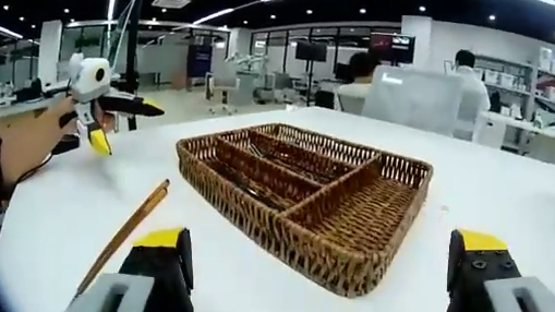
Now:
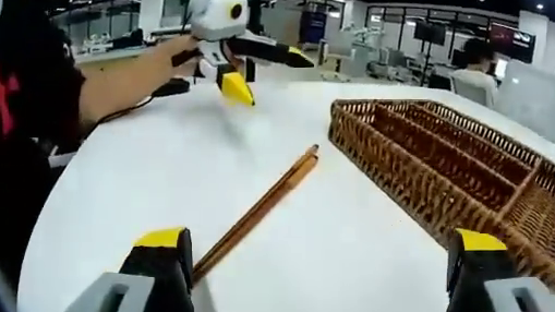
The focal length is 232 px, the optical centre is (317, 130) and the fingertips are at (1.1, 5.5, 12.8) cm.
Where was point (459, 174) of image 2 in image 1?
[280, 184]
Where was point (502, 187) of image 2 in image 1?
[313, 189]
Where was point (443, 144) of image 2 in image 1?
[262, 162]
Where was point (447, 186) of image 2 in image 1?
[242, 196]
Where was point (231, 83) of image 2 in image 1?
[96, 139]
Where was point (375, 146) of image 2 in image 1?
[201, 174]
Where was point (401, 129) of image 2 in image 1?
[236, 155]
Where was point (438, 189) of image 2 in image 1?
[237, 201]
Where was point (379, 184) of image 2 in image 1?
[212, 204]
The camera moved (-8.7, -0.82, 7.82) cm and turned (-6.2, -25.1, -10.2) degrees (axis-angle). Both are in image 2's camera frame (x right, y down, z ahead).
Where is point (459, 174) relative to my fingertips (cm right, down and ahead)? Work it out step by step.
Match in image 1: (280, 184)
Lens distortion: too large to triangulate
Depth by eye ≈ 22.5 cm
Right of the camera ≈ 16.2 cm
Down from the camera ≈ 5.0 cm
Offset = (right, down, depth) - fingertips = (16.2, 5.0, 22.5) - (1.1, 5.5, 12.8) = (15.1, -0.5, 9.7) cm
Would the fingertips close on that exact spot? no
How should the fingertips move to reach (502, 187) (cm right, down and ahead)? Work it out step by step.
Match in image 1: (313, 189)
Lens distortion: too large to triangulate
Depth by eye ≈ 17.5 cm
Right of the camera ≈ 18.9 cm
Down from the camera ≈ 5.8 cm
Offset = (right, down, depth) - fingertips = (18.9, 5.8, 17.5) - (1.1, 5.5, 12.8) = (17.8, 0.3, 4.7) cm
Would the fingertips close on that exact spot? no
